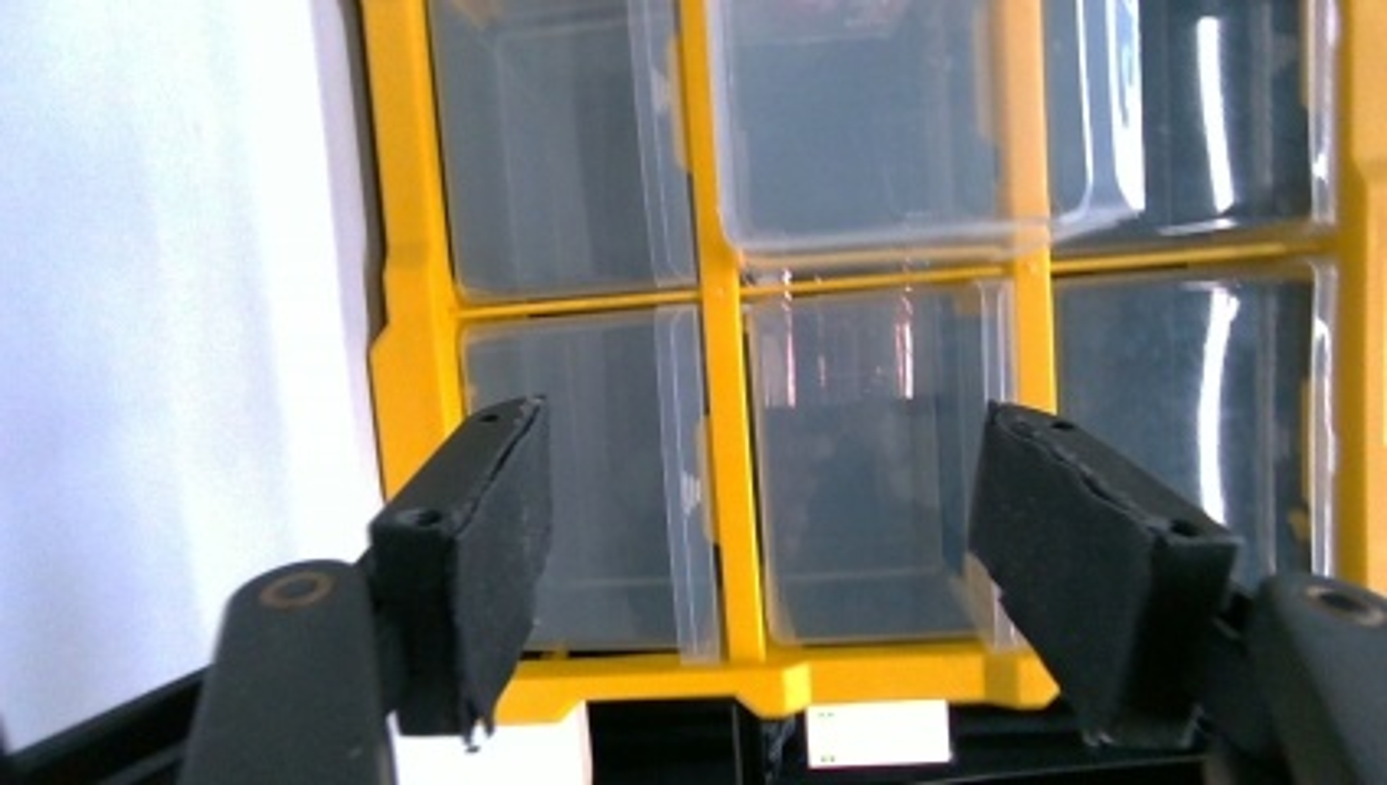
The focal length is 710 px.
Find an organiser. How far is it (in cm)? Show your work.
Location: (613, 367)
Opposite edges: (578, 318), (603, 648)
Apparent size = √((603 − 578)² + (648 − 318)²) = 331 px
Physical size ≈ 11.1 cm
Depth = focal length × physical size ÷ apparent size = 710 × 11.1 ÷ 331 = 23.8 cm
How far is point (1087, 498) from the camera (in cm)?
7.8
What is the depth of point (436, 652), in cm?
7.1
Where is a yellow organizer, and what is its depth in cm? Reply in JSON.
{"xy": [776, 678], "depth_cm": 22.4}
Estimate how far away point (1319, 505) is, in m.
0.217
